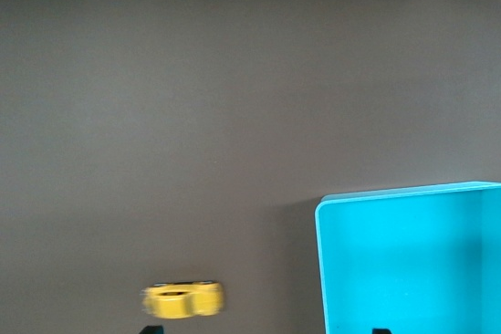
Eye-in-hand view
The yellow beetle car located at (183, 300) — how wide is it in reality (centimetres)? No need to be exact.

5

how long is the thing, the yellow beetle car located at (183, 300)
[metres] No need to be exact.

0.12

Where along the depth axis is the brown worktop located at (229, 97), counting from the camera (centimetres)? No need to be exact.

47

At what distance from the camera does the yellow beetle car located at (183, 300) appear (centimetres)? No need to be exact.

50

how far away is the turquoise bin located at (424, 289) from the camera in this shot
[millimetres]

504

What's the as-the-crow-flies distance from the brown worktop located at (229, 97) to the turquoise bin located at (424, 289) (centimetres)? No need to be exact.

38

